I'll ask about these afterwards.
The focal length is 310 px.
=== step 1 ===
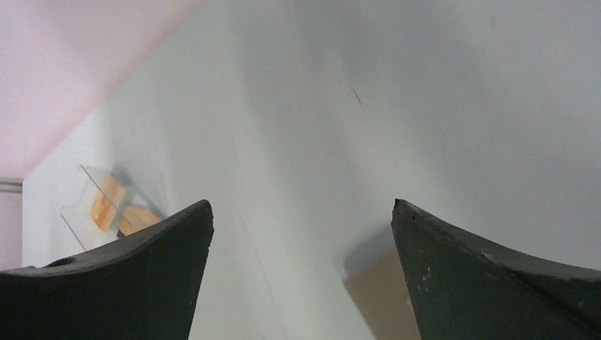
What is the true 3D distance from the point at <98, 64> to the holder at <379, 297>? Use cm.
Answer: 62.1 cm.
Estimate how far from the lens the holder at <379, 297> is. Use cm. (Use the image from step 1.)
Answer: 28.6 cm.
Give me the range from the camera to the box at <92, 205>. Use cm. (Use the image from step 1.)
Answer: 54.8 cm.
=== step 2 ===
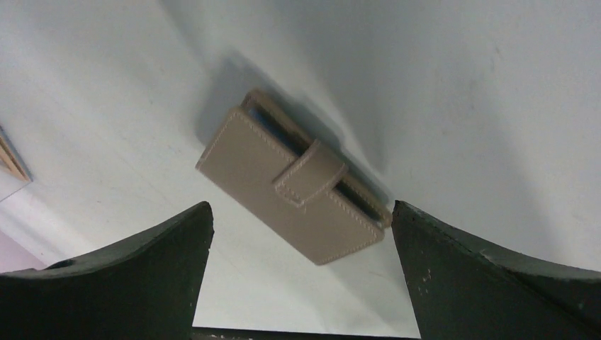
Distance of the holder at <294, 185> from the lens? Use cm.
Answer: 16.1 cm.
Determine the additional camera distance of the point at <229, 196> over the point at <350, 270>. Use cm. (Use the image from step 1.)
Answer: 9.8 cm.
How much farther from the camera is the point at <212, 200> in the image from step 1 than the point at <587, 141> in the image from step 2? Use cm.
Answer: 30.6 cm.
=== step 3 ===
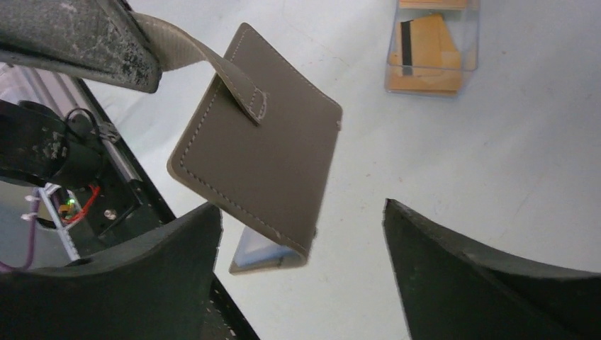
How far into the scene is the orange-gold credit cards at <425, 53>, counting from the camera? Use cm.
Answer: 39.3 cm.
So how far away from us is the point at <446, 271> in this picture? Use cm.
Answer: 8.5 cm.
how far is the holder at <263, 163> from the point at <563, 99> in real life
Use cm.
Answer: 40.2 cm.
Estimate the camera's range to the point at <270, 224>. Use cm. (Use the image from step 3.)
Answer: 12.1 cm.
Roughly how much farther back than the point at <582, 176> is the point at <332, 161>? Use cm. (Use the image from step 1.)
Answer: 10.8 cm.
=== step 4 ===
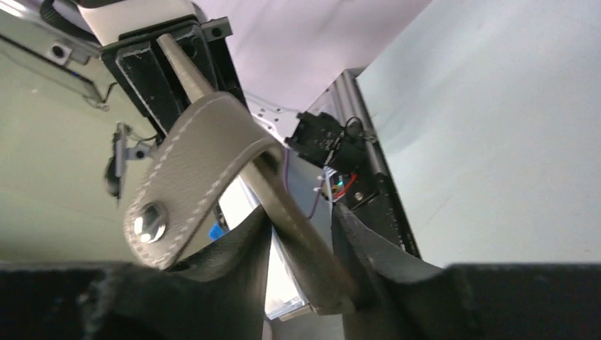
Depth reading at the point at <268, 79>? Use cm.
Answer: 80.8 cm.
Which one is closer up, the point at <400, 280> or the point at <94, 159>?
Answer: The point at <400, 280>.
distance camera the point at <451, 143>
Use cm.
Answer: 44.5 cm.
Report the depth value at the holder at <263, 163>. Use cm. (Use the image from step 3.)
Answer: 12.5 cm.
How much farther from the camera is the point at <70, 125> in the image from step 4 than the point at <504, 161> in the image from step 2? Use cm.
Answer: 103.7 cm.
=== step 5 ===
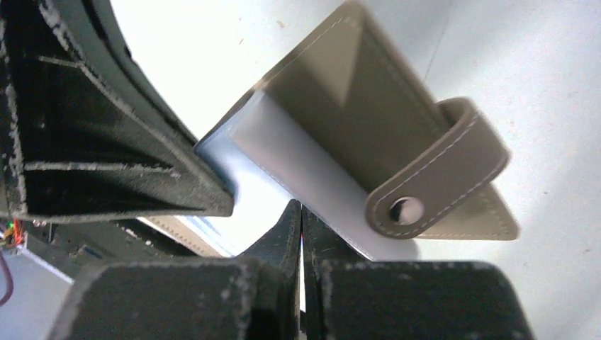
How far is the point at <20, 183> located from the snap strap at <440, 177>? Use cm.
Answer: 14.1 cm.
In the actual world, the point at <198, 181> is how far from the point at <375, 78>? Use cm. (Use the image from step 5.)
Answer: 8.7 cm.
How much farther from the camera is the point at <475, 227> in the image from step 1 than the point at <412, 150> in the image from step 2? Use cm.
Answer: 11.2 cm.
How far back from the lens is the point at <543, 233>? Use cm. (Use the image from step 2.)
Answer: 14.3 cm.
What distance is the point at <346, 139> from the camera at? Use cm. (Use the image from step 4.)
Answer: 58.0 cm.
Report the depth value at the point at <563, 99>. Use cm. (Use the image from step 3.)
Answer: 35.3 cm.
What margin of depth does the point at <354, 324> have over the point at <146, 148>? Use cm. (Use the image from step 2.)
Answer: 3.8 cm.
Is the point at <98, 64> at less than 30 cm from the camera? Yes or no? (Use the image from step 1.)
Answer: No.
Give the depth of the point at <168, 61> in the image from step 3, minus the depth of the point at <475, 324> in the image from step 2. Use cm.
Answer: 3.0 cm.
